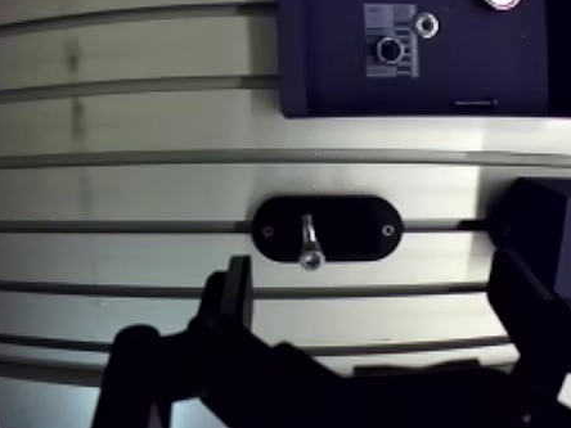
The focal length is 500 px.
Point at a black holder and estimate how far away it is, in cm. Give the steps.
Position in the image: (351, 225)
Edges: (250, 232), (403, 232)
Apparent size = 403 - 250 = 153 px
Actual size ~ 10.5 cm
Depth = focal length * actual size / apparent size = 500 * 10.5 / 153 = 34.3 cm
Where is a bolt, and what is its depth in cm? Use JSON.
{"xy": [310, 240], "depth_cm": 30.2}
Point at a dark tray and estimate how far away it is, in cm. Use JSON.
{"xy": [515, 66], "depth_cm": 31.4}
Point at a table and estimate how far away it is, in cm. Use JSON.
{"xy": [104, 131], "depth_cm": 32.4}
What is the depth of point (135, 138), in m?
0.326
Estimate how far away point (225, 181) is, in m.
0.336
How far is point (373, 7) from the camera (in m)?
0.303
